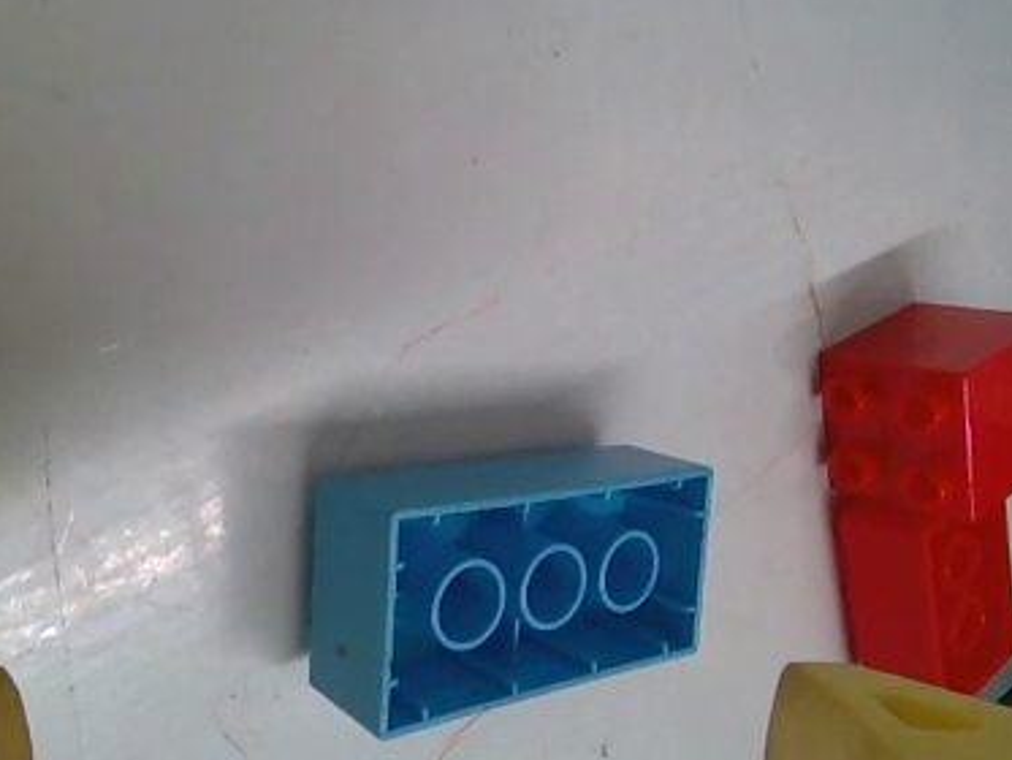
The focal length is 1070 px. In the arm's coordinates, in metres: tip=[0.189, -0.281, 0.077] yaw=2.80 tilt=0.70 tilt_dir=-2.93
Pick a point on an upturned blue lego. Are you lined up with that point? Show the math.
Upturned blue lego: pixel (514, 590)
Going straight down, the gripper lands at: (129, 550)
Gap right in the picture ~ 0.049 m
Gap up in the picture ~ -0.010 m
Picture right, in the arm's axes = (cos(yaw), sin(yaw)) = (cos(2.80), sin(2.80)) = (-0.942, 0.335)
Picture up, in the arm's axes = (-sin(yaw), cos(yaw)) = (-0.335, -0.942)
Move = gap right * picture right + gap up * picture up = 0.049 * (-0.942, 0.335) + (-0.010) * (-0.335, -0.942) = (-0.043, 0.026) m
Target = tip + move = (0.189, -0.281) + (-0.043, 0.026) = (0.146, -0.255) m
Length of the move = sqrt((-0.043)**2 + 0.026**2) = 0.050 m
Lined up (within 0.02 m)? 0.050 >= 0.02, so no
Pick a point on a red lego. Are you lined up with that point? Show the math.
Red lego: pixel (940, 484)
Going straight down, the gripper lands at: (129, 550)
Gap right in the picture ~ 0.153 m
Gap up in the picture ~ -0.009 m (as if seen from straight overhead; perspective puts the point's pixel above the landing spot)
Picture right, in the arm's axes = (cos(yaw), sin(yaw)) = (cos(2.80), sin(2.80)) = (-0.942, 0.335)
Picture up, in the arm's axes = (-sin(yaw), cos(yaw)) = (-0.335, -0.942)
Move = gap right * picture right + gap up * picture up = 0.153 * (-0.942, 0.335) + (-0.009) * (-0.335, -0.942) = (-0.141, 0.060) m
Target = tip + move = (0.189, -0.281) + (-0.141, 0.060) = (0.048, -0.221) m
Length of the move = sqrt((-0.141)**2 + 0.060**2) = 0.153 m
Lined up (within 0.02 m)? 0.153 >= 0.02, so no
